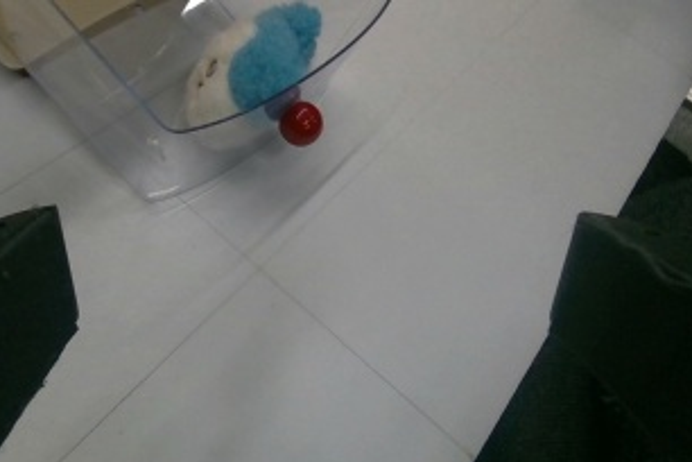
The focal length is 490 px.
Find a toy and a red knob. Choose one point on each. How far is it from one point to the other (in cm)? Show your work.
Toy: at (258, 55), depth ~ 17.5 cm
Red knob: at (301, 121), depth ~ 18.7 cm
Difference in the image plane ~ 2.6 cm
Depth difference = 18.7 - 17.5 = 1.2 cm
Total distance = sqrt(difference in the image plane**2 + depth difference**2) = sqrt(2.6**2 + 1.2**2) = 2.9 cm
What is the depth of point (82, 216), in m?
0.191
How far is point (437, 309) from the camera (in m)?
0.203
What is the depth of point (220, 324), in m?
0.183
